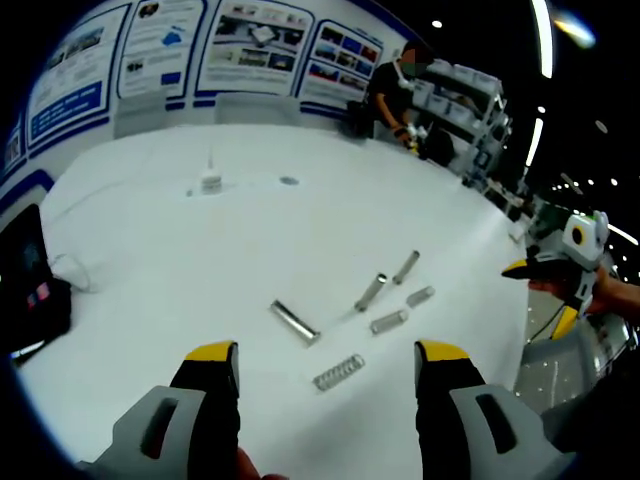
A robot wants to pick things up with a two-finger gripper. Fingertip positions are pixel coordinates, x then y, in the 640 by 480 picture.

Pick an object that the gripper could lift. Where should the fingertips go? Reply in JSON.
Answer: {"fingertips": [[262, 300], [327, 344]]}

